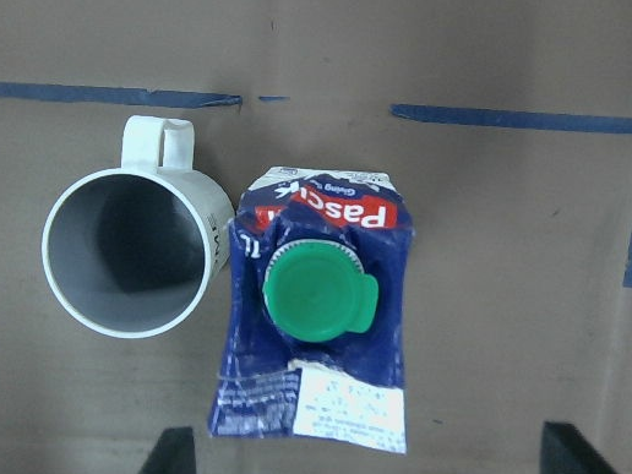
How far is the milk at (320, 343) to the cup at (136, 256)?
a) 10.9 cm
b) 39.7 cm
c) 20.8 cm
c
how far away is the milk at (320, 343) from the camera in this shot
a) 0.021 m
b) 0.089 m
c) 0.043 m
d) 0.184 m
d
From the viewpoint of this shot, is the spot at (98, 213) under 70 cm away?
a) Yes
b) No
a
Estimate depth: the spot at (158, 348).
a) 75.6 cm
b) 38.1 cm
b
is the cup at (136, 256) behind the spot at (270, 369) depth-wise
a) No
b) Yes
b
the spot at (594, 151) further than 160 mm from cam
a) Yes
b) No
a
